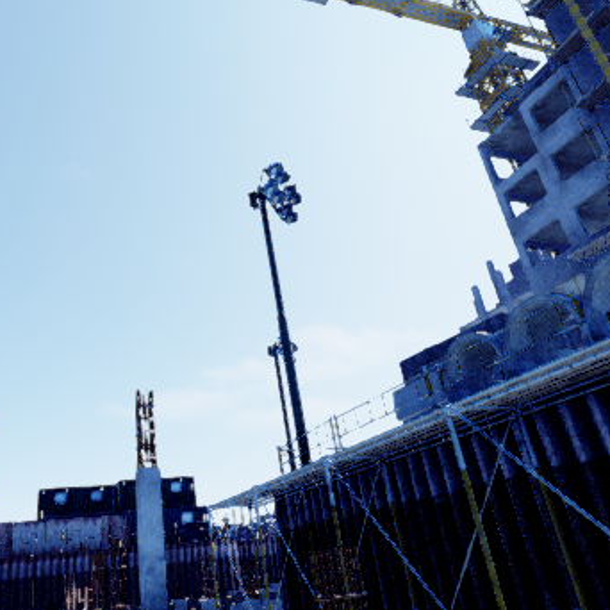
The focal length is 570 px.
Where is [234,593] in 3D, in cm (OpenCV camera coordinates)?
(-463, 1763, 3500)

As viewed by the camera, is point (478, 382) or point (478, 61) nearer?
point (478, 382)

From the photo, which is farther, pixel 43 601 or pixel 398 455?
pixel 43 601

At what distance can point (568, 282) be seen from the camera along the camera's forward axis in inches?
1517

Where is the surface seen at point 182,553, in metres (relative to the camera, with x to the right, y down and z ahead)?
(-8.78, 17.28, 39.02)

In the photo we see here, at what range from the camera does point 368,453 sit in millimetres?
13129

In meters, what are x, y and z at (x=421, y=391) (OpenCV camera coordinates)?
(3.23, 2.55, 17.80)

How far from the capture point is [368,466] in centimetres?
1402

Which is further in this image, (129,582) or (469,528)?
(129,582)

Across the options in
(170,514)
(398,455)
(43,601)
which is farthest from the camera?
(170,514)

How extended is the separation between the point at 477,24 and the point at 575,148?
93.3 feet

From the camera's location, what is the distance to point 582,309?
10519mm

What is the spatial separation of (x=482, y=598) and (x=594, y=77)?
115ft

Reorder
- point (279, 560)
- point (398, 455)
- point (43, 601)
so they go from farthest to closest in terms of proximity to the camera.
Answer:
1. point (279, 560)
2. point (43, 601)
3. point (398, 455)

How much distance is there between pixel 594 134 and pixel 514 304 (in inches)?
1550

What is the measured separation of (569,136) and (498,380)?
1116 inches

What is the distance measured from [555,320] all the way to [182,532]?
37.1m

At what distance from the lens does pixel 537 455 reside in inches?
409

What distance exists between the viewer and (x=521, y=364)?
11.5 m

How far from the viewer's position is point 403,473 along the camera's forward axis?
43.4ft

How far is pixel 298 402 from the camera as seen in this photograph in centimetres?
1922

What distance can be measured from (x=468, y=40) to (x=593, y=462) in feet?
205

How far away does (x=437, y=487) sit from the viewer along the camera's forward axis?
12287 mm
